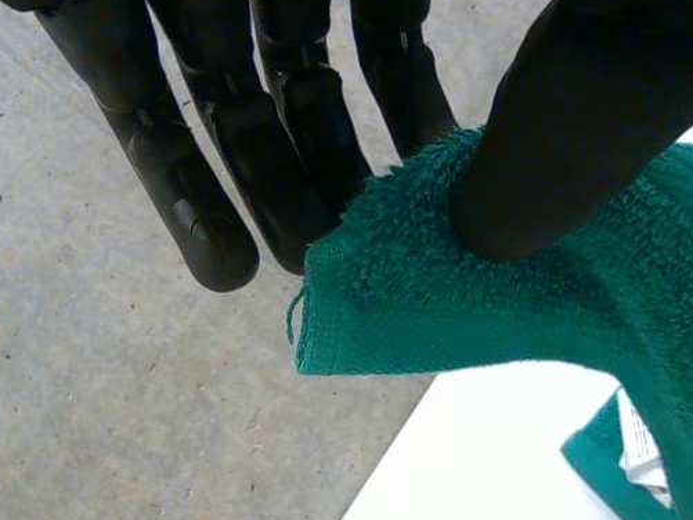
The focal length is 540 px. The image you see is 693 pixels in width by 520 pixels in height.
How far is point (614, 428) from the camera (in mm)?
304

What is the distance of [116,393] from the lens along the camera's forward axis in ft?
1.827

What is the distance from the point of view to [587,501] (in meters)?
0.288

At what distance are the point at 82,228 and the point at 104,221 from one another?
23 mm

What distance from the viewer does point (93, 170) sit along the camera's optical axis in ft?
1.948

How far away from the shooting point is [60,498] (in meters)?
0.527

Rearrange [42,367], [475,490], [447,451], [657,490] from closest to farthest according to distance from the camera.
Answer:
[657,490], [475,490], [447,451], [42,367]

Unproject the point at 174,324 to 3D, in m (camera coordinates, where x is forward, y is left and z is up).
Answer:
(0.583, 0.182, -0.069)

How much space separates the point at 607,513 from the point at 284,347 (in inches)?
15.57

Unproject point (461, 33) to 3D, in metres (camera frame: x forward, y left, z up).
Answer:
(0.744, -0.157, 0.310)

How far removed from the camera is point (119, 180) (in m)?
0.598

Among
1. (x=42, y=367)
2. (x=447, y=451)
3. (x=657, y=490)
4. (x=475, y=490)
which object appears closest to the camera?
(x=657, y=490)

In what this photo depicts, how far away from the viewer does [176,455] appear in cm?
55.9

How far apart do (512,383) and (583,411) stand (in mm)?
111

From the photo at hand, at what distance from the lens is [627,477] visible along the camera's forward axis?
27.2 centimetres

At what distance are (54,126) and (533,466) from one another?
57.2cm

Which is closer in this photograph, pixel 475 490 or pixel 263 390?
pixel 475 490

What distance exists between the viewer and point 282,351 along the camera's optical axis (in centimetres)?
60.5

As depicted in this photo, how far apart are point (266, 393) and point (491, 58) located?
1.758ft

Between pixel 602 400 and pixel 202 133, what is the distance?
50.0 centimetres

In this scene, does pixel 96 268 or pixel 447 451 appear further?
pixel 96 268

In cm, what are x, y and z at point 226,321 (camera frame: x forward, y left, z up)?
(59.7, 13.1, -6.7)

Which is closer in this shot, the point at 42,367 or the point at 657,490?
the point at 657,490
